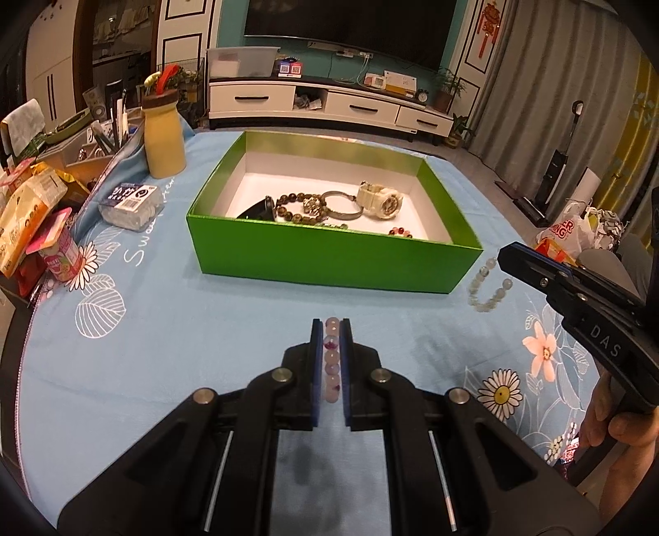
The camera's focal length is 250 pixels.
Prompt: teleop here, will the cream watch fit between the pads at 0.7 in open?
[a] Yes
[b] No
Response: [b]

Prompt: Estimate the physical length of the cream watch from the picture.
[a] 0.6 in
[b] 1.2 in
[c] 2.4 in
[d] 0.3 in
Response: [c]

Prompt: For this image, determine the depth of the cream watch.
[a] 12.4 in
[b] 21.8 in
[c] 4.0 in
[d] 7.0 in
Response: [a]

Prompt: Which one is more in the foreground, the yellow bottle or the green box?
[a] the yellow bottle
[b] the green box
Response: [b]

